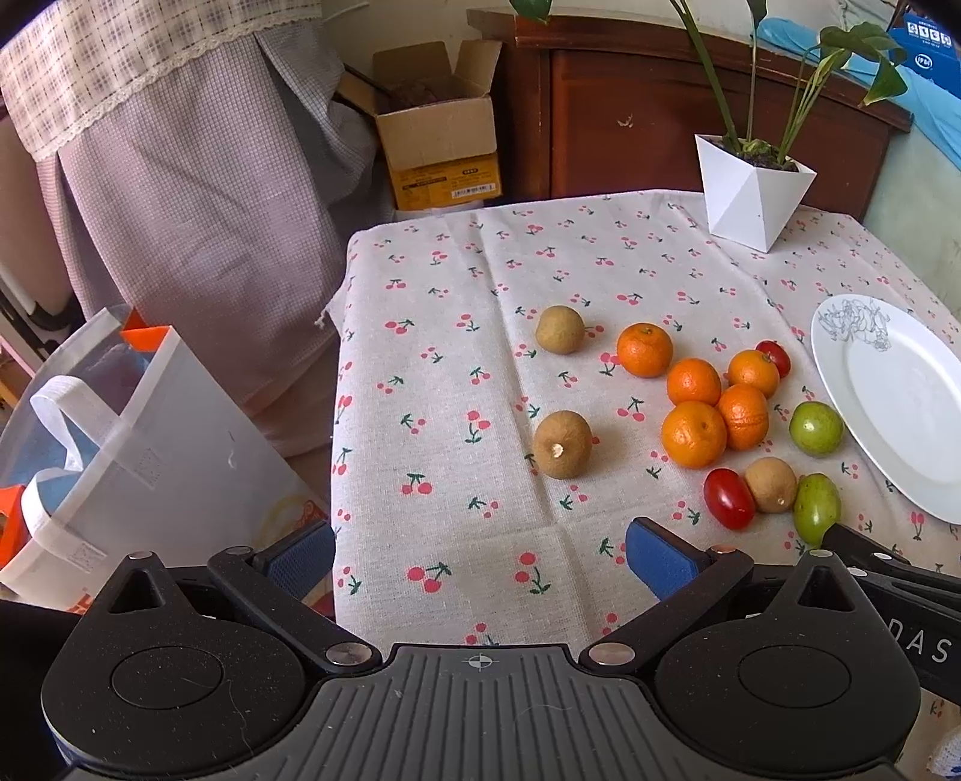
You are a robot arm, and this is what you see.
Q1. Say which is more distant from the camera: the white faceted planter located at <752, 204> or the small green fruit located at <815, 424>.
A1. the white faceted planter

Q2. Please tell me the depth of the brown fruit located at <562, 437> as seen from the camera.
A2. About 18.8 centimetres.

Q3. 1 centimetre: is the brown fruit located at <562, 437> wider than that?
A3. Yep

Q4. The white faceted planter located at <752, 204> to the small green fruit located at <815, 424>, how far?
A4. That's roughly 21.0 centimetres.

